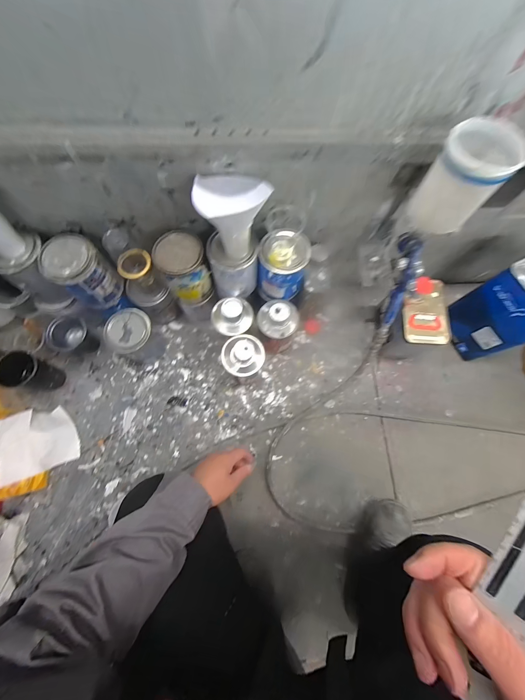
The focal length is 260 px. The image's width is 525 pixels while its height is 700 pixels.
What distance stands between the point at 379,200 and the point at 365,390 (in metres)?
0.48

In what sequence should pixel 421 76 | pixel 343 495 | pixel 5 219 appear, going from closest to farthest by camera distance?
pixel 421 76 → pixel 5 219 → pixel 343 495

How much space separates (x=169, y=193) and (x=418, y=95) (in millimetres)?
420

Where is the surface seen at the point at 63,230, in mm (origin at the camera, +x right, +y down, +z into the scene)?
(-425, -255, 562)

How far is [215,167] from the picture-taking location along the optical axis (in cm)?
46.0

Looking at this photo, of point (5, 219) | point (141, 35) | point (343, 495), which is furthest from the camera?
point (343, 495)

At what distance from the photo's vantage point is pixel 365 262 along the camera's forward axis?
637mm

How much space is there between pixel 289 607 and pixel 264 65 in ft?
3.25

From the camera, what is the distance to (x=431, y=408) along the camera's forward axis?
0.76 metres

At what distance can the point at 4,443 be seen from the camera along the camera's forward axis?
2.100 feet

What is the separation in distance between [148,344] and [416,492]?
2.682 ft

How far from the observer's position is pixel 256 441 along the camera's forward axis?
0.70 m

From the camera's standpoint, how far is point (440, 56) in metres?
0.33

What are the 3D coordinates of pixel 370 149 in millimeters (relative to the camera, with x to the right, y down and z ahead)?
(166, -309, 404)

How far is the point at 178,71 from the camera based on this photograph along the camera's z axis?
1.092 ft

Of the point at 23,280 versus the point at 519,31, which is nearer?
the point at 519,31

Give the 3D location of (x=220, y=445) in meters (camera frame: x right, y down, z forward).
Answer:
(-0.108, 0.248, 0.686)

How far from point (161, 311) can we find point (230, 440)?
39.7 cm

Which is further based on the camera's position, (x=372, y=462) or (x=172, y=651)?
(x=372, y=462)

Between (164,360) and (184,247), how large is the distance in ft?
1.09

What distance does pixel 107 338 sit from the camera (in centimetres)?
64.4

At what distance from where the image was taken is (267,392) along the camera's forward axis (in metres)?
0.74

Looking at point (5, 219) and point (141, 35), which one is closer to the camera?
point (141, 35)
